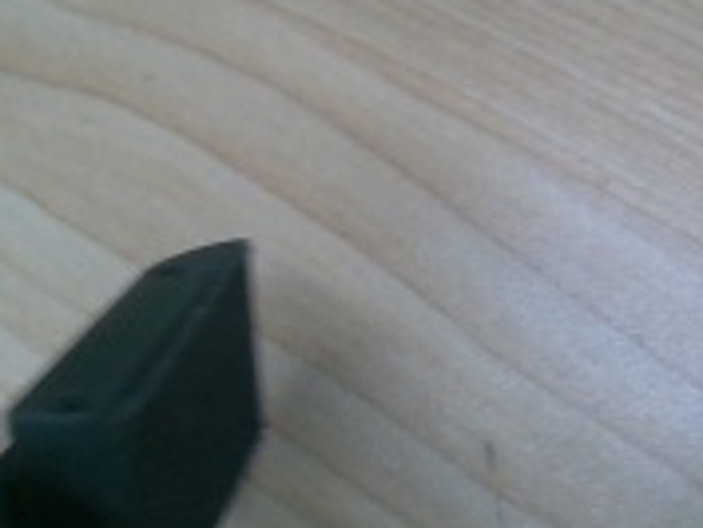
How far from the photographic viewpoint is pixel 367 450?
10.4 centimetres

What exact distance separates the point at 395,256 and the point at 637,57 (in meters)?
0.049

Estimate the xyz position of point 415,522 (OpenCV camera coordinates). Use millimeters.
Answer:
(8, 29, 100)

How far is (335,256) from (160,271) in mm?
34

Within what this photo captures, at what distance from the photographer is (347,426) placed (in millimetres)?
106

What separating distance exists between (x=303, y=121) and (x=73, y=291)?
0.128 feet

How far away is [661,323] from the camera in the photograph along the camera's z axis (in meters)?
0.106

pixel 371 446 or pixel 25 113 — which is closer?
pixel 371 446

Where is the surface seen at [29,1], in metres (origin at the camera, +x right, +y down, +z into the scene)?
(-0.051, -0.042, 0.146)

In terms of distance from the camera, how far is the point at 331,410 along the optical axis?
0.107m

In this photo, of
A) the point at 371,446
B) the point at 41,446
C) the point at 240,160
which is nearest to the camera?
the point at 41,446

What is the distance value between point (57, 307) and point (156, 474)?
0.056 m

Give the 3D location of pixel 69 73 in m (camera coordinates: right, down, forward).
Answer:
(-0.042, -0.029, 0.138)

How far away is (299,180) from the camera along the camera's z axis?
12.3cm

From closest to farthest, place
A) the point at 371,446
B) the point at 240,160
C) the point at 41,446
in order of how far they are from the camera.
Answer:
the point at 41,446 → the point at 371,446 → the point at 240,160

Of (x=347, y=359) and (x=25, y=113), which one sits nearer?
(x=347, y=359)

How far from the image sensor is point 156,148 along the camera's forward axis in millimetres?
129

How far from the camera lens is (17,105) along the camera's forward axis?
136 mm

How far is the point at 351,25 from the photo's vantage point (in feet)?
0.444

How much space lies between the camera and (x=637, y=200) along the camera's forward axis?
0.376ft

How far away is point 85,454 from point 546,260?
0.067m

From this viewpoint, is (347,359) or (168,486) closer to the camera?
(168,486)
